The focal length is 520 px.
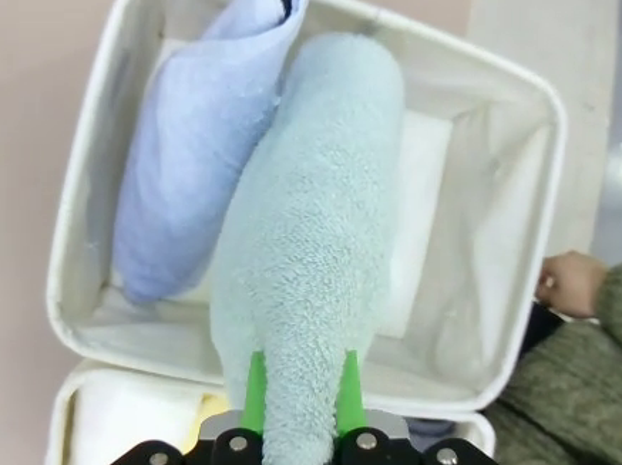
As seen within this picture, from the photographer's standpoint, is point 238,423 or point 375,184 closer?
point 238,423

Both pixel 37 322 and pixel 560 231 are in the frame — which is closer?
pixel 37 322

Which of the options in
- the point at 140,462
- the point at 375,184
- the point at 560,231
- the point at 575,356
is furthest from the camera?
the point at 560,231

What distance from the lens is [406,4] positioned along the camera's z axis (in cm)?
41.4

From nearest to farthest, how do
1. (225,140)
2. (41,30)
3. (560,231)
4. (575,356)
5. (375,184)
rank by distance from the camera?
(375,184) → (225,140) → (41,30) → (575,356) → (560,231)

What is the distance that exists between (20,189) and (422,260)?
1.087 feet

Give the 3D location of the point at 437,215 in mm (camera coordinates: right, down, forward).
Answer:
(106, -14, 423)

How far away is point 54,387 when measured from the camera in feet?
1.23

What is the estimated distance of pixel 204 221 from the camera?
0.31 m

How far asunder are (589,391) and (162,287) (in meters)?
0.38

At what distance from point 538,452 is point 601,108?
58.40 inches

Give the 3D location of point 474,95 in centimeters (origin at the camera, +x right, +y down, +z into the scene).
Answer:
(11.8, -9.8, 35.1)

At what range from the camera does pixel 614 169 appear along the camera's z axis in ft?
5.11

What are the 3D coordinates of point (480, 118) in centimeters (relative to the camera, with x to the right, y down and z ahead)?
(13.2, -8.9, 38.3)

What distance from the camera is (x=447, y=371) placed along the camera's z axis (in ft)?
1.17

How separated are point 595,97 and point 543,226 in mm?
1499

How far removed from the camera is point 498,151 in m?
0.36

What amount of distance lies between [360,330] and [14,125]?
1.103ft

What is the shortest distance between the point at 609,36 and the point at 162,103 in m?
1.77

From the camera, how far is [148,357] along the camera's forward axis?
0.851 ft

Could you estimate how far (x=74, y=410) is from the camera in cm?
26.1

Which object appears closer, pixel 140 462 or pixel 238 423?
pixel 140 462

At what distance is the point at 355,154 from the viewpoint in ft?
0.58
